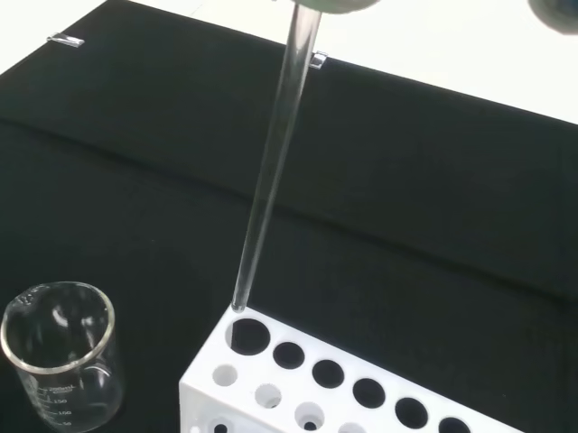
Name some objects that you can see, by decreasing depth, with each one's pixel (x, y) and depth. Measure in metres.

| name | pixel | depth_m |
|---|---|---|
| metal clip | [318, 59] | 0.820 |
| metal clip | [61, 38] | 0.768 |
| glass beaker | [59, 338] | 0.384 |

